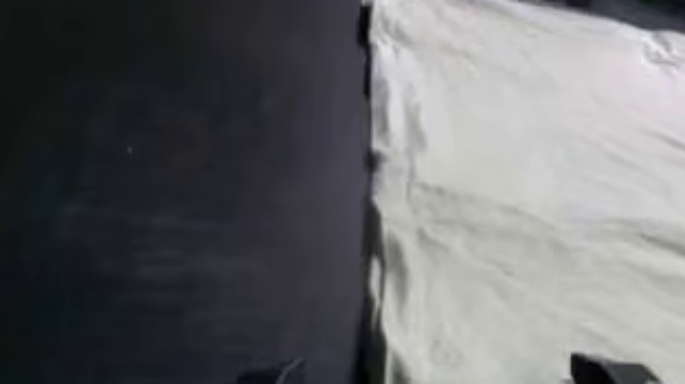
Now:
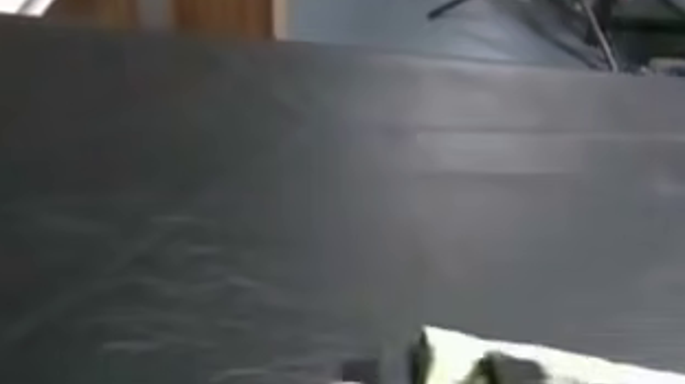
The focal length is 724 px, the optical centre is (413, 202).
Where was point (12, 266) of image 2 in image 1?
out of view
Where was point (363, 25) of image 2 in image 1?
hidden
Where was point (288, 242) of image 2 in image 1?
[286, 10]
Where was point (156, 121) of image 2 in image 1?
out of view
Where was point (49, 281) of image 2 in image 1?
out of view
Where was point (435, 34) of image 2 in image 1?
hidden
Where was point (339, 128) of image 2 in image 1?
out of view
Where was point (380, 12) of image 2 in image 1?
hidden
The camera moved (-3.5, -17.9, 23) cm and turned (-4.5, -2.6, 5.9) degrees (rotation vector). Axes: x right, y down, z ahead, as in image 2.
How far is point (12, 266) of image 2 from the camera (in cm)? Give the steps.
In image 1: out of view, so can't triangulate
Depth by eye ~ 23.8 cm
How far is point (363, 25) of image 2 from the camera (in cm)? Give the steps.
In image 1: hidden, so can't triangulate
Depth by eye ~ 218.6 cm
